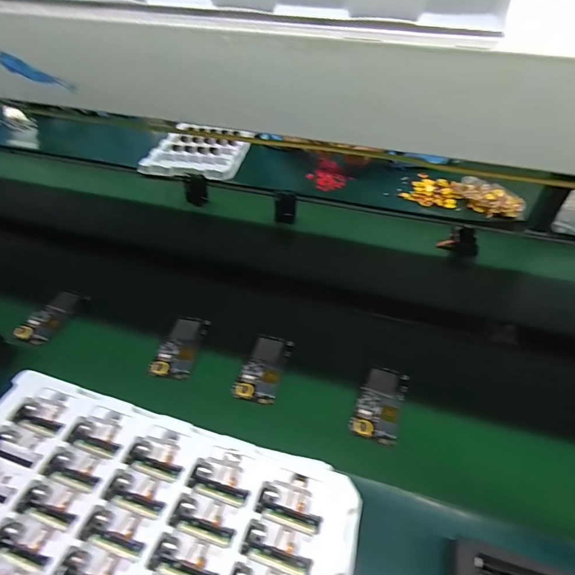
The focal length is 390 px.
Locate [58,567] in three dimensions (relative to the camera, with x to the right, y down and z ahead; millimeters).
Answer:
(-209, 256, 352)

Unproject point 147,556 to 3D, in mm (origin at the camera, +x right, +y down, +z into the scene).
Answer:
(-130, 250, 360)

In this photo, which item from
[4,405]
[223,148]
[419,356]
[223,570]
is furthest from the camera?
[223,148]

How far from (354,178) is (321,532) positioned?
89.1cm

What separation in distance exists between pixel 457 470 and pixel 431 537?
21.3 cm

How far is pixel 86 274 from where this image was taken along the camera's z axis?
3.298 ft

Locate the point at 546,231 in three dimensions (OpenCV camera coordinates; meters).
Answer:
(0.581, -0.126, 0.897)

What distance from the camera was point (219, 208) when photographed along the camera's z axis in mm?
982

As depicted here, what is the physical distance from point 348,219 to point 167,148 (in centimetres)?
57.8

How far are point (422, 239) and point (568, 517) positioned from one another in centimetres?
61.3

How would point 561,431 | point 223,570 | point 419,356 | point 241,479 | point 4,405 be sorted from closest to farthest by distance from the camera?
point 223,570 < point 241,479 < point 4,405 < point 561,431 < point 419,356

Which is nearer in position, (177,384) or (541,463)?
(541,463)

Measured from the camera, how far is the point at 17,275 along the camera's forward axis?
1.07 meters

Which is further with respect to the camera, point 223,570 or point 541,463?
point 541,463

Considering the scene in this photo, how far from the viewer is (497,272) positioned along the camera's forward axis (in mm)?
902

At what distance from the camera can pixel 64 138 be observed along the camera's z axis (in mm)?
1443

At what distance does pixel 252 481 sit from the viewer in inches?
16.17

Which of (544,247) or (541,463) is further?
(544,247)

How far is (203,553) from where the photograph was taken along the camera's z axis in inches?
14.83

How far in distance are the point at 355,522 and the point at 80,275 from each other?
89.2 cm

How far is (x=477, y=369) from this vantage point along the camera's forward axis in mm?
638

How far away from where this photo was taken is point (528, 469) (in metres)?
0.56

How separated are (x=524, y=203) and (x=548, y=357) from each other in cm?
48.2
